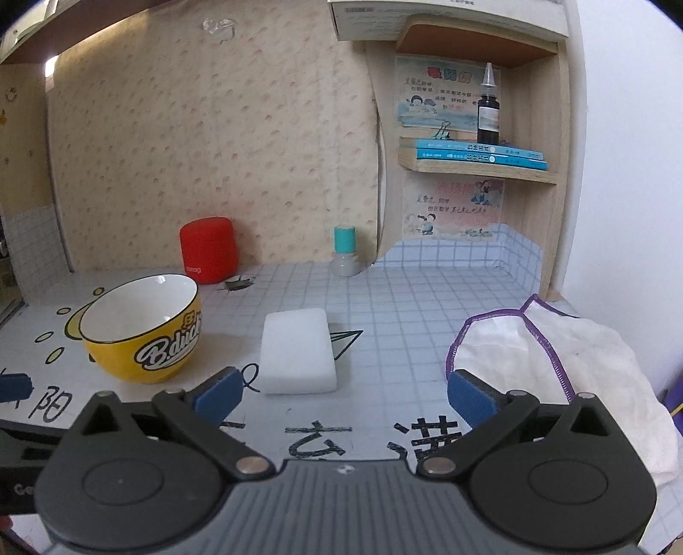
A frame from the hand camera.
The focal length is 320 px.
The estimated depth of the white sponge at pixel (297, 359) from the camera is 270 millimetres.
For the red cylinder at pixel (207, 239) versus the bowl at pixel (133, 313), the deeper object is the red cylinder.
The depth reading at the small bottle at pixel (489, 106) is 290 millimetres.
